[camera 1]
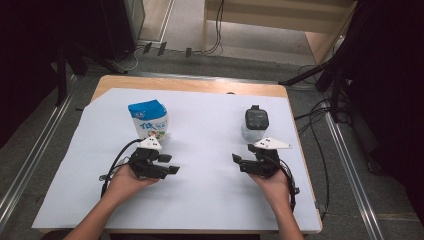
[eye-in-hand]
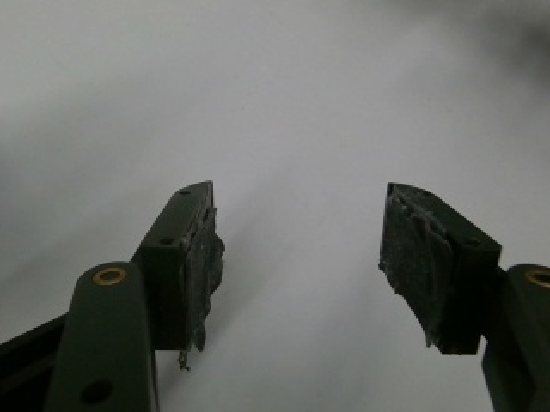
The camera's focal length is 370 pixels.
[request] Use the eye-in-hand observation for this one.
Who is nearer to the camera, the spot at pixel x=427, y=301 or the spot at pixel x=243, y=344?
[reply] The spot at pixel x=427, y=301.
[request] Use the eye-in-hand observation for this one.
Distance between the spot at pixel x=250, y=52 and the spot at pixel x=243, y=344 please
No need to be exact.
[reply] About 0.14 meters.
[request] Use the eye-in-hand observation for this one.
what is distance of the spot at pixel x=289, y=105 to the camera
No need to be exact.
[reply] About 0.18 meters.
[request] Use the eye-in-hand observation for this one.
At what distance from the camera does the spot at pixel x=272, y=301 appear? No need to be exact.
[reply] About 0.13 meters.
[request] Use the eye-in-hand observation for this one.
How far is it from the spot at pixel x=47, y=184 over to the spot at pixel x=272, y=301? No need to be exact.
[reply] About 0.09 meters.
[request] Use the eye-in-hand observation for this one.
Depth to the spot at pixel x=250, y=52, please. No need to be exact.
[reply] About 0.19 meters.
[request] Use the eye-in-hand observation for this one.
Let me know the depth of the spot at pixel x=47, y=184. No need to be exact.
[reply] About 0.13 meters.
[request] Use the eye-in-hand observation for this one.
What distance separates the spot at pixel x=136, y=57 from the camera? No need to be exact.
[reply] About 0.16 meters.
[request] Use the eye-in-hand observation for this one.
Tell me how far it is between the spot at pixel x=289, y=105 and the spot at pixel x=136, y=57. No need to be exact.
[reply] About 0.07 meters.
